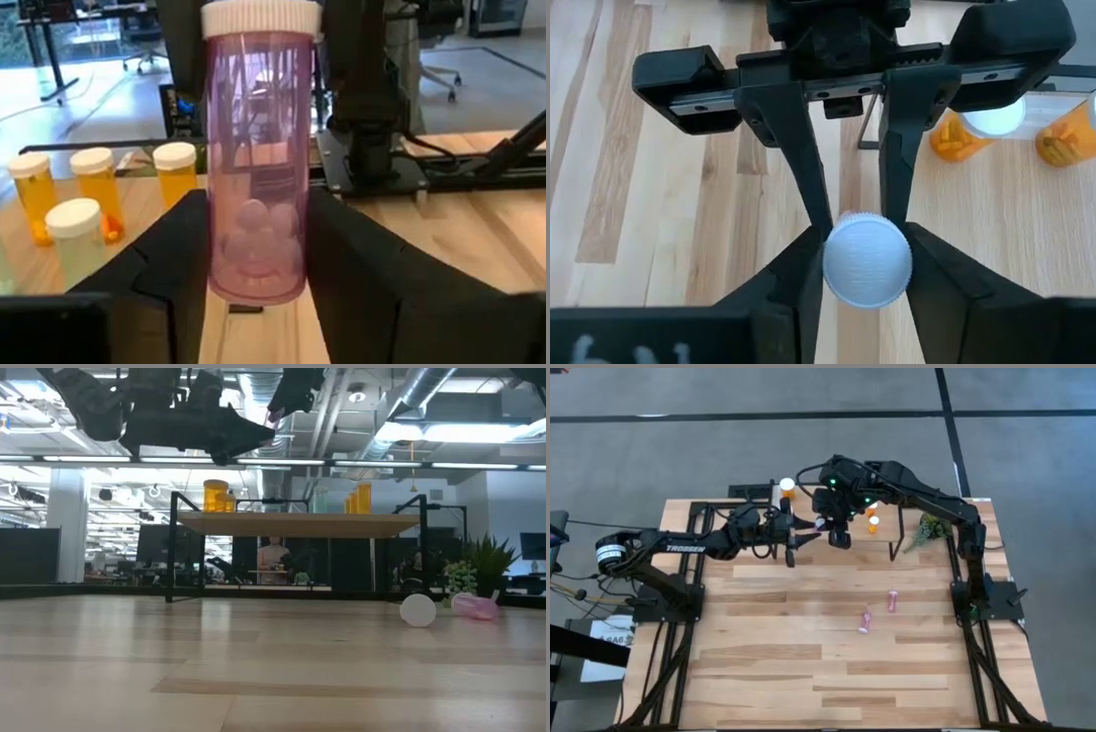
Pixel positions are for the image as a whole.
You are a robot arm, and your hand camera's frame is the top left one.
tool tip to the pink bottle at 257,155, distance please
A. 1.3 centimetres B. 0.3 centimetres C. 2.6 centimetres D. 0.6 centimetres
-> C
